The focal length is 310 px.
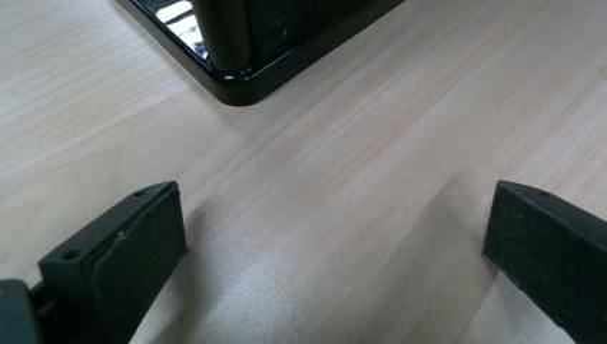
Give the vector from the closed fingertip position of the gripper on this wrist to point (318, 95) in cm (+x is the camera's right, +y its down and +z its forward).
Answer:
(-0.4, -3.8, 0.9)

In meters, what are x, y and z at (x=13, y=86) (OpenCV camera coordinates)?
(-0.117, -0.034, 0.124)

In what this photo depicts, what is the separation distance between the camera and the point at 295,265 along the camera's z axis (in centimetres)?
9.4

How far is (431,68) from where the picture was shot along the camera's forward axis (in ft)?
0.425

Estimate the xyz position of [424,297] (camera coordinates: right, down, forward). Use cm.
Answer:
(3.5, 3.7, 9.1)

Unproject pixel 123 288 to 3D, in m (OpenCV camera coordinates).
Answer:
(-0.036, 0.023, 0.062)

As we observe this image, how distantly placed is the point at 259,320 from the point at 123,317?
37mm

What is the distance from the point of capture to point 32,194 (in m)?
0.104

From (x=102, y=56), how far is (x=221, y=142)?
71 millimetres

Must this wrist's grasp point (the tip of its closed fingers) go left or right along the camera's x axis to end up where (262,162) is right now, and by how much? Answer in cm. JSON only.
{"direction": "left", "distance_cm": 2.4}

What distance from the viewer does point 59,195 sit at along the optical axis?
10.4 cm

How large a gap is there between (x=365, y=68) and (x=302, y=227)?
0.073 m

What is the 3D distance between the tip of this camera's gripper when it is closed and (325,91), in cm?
4.1

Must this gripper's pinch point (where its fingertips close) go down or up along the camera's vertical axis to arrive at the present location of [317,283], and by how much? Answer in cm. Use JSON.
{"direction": "down", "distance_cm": 2.5}

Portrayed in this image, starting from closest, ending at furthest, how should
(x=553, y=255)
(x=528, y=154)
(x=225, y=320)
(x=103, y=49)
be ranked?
(x=553, y=255)
(x=225, y=320)
(x=528, y=154)
(x=103, y=49)

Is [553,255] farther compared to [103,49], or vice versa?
[103,49]

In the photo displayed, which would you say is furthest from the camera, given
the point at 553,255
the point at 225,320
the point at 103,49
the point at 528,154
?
the point at 103,49

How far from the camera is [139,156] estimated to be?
4.35 inches

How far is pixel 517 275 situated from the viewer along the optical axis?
0.248ft

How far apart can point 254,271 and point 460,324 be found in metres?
0.061

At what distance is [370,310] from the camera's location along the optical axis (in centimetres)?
8.9

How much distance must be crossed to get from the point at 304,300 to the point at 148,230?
0.155 feet

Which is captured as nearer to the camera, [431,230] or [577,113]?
[431,230]

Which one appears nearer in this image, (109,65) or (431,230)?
(431,230)

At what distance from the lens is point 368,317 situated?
0.088 metres

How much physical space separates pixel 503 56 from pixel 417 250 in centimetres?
9.7

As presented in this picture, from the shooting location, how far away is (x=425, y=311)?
0.292ft
